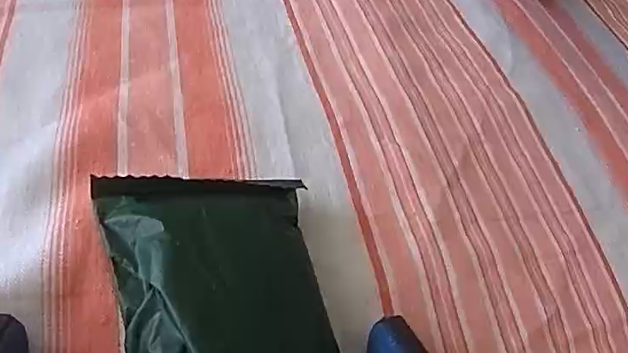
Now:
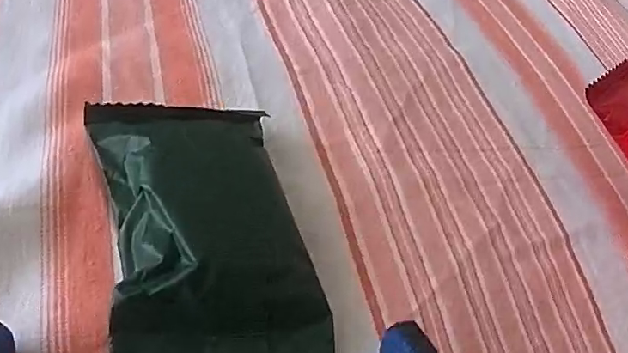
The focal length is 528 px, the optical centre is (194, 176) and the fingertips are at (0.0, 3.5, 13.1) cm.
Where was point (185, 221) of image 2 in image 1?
[199, 329]
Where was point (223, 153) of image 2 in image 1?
[249, 239]
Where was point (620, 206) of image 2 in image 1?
out of view
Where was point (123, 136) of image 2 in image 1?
[133, 217]
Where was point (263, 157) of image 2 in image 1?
[296, 241]
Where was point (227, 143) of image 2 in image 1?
[253, 225]
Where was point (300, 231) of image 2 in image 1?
[333, 331]
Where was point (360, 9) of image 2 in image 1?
[411, 43]
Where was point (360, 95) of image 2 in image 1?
[410, 152]
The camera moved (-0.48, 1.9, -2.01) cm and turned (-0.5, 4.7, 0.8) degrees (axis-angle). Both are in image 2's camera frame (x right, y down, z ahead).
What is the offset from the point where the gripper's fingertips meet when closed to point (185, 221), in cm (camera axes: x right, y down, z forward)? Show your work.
In image 1: (199, 329)
Lens distortion: small
Without the rotation = (199, 329) rotated by (0.5, -4.7, -0.8) degrees = (158, 325)
Disparity in y = 325 - 221 = 104 px
Pixels from centre = 325 - 176 = 149 px
Depth = (focal length * move down - pixels from centre * move ahead) / disparity = (528 * 1.9 - 149 * (-2.01)) / 104 = (1003.2 - (-299.49)) / 104 = 1302.69 / 104 = 12.5 cm
Right of the camera = (x - centre x) * depth / focal length = (185 - 194) * 12.5 / 528 = -0.2 cm
Down from the camera = (y - centre y) * depth / focal length = (221 - 176) * 12.5 / 528 = 1.1 cm
From the fingertips = (right, down, depth) - fingertips = (-0.2, 1.1, 12.5) - (0.0, 3.5, 13.1) = (-0.2, -2.4, -0.6) cm
Between the fingers? no
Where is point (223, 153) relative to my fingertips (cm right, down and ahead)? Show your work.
In image 1: (249, 239)
Lens distortion: small
Without the rotation = (249, 239) rotated by (0.5, -4.7, -0.8) degrees = (206, 234)
Disparity in y = 234 - 153 = 81 px
Pixels from centre = 234 - 176 = 58 px
Depth = (focal length * move down - pixels from centre * move ahead) / disparity = (528 * 1.9 - 58 * (-2.01)) / 81 = (1003.2 - (-116.58)) / 81 = 1119.78 / 81 = 13.8 cm
Right of the camera = (x - centre x) * depth / focal length = (223 - 194) * 13.8 / 528 = 0.8 cm
Down from the camera = (y - centre y) * depth / focal length = (153 - 176) * 13.8 / 528 = -0.6 cm
From the fingertips = (right, down, depth) - fingertips = (0.8, -0.6, 13.8) - (0.0, 3.5, 13.1) = (0.8, -4.1, 0.7) cm
Between the fingers? no
